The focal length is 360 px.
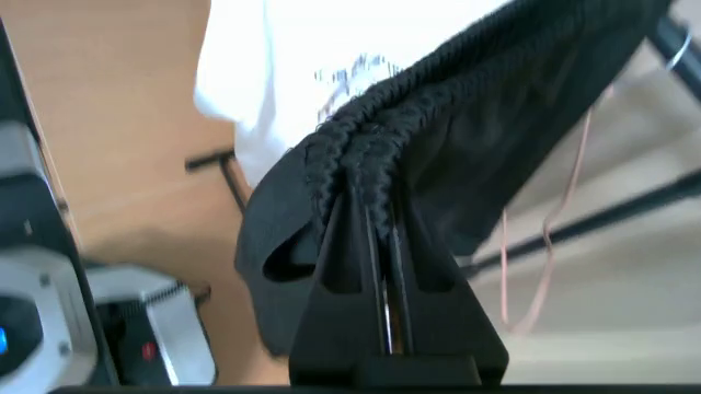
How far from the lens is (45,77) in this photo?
4.059 ft

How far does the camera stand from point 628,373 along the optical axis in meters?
0.63

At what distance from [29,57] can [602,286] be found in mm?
1801

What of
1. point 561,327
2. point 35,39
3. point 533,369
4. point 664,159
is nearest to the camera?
point 664,159

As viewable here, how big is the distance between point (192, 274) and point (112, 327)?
0.34 metres

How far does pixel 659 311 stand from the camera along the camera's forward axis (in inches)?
20.94

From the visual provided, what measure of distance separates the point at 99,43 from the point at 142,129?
42.0cm

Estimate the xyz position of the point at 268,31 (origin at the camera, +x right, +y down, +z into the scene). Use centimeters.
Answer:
(-11.9, -25.2, 55.0)

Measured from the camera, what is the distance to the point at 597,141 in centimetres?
54.5

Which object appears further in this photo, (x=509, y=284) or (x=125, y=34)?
(x=125, y=34)

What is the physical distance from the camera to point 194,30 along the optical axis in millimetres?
1586

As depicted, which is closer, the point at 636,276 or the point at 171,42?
the point at 636,276

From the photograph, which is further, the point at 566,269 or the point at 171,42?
the point at 171,42

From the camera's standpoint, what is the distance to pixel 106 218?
1.14 metres

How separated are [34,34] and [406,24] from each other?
57.80 inches

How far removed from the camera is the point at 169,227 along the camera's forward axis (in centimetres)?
120.3

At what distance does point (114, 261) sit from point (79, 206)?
0.21 metres

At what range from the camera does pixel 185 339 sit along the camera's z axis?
875 mm

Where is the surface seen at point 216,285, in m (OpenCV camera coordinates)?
(-0.430, 0.300, 1.182)

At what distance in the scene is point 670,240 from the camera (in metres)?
0.53

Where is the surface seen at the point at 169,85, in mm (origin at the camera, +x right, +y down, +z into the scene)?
(-704, -433, 1417)

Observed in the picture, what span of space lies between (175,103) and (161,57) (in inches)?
9.19

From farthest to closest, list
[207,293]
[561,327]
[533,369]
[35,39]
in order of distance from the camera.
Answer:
1. [35,39]
2. [207,293]
3. [533,369]
4. [561,327]
